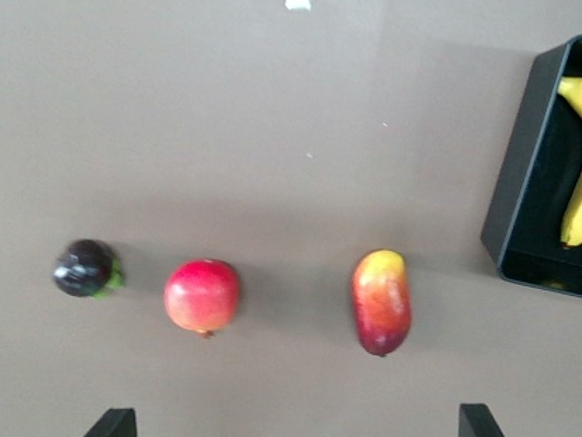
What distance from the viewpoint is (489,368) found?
656 mm

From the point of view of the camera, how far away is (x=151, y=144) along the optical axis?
609mm

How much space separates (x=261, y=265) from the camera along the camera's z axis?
638 mm

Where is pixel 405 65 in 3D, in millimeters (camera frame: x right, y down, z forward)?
(122, -163, 570)

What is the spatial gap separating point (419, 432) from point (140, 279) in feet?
1.29

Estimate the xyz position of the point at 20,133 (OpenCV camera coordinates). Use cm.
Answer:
(-29.3, -9.3, 61.4)

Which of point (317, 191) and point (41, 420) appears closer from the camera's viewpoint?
point (317, 191)

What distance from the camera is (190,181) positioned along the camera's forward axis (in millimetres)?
617

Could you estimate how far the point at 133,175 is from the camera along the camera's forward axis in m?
0.62

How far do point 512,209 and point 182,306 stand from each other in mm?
350

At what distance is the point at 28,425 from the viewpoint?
0.71m

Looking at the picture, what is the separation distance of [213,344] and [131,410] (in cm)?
52.0

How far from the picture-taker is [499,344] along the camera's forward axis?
2.123 feet

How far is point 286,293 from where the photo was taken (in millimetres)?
645

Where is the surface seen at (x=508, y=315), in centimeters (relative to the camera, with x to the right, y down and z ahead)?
(26.1, 11.6, 63.7)

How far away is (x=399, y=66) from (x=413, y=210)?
0.522 ft

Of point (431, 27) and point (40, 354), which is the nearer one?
point (431, 27)

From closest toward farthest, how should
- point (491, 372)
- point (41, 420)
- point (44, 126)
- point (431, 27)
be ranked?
point (431, 27) → point (44, 126) → point (491, 372) → point (41, 420)

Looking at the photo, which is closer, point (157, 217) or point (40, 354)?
point (157, 217)

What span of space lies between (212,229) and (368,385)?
0.27 m

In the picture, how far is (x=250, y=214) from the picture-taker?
62.3 centimetres

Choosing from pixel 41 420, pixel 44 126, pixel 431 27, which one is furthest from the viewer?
pixel 41 420

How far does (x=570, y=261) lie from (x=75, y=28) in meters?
0.60
